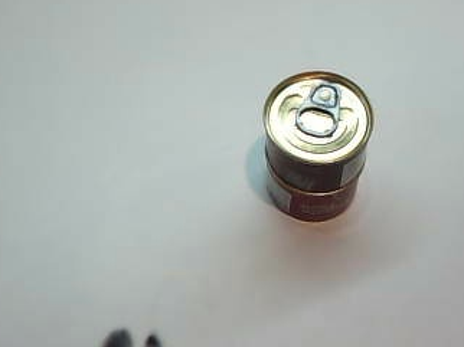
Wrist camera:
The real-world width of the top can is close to 5 centimeters.
